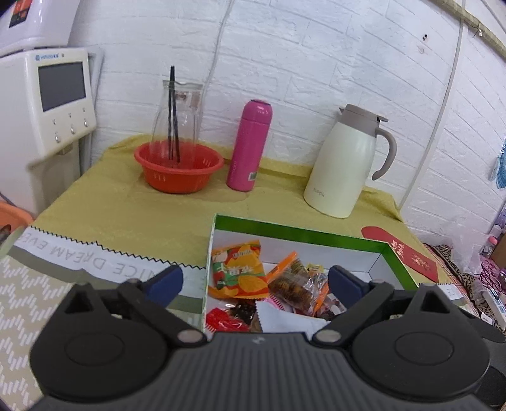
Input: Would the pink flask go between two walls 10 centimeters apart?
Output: yep
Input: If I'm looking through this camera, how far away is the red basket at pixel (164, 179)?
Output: 40.2 centimeters
